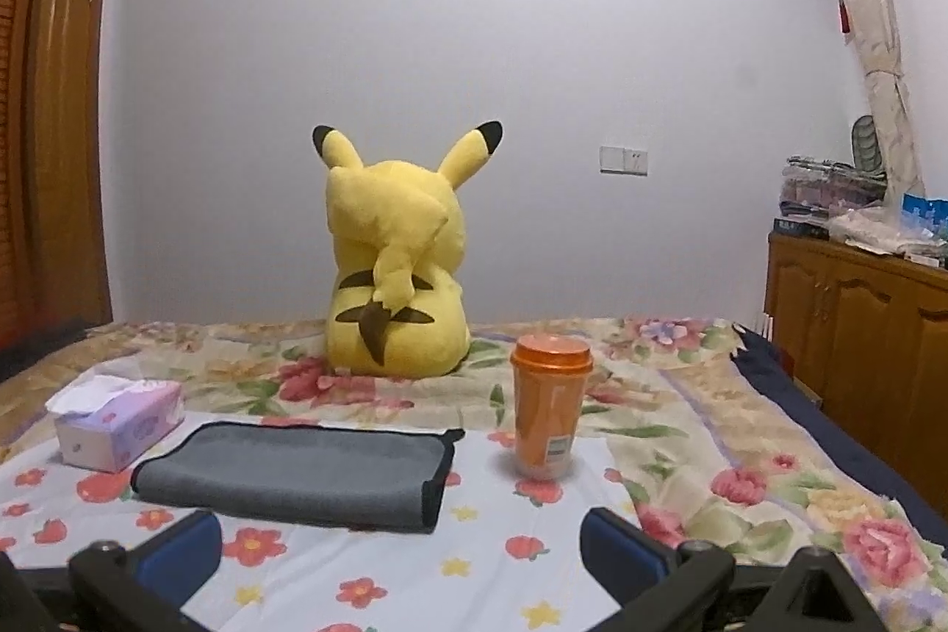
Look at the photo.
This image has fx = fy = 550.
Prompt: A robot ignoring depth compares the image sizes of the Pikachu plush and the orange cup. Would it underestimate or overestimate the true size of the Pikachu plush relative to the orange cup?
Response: underestimate

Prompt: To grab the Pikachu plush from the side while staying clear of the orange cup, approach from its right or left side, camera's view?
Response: left

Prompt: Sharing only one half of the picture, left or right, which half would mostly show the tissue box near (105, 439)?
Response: left

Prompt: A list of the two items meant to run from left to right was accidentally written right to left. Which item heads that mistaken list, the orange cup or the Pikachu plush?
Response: the orange cup

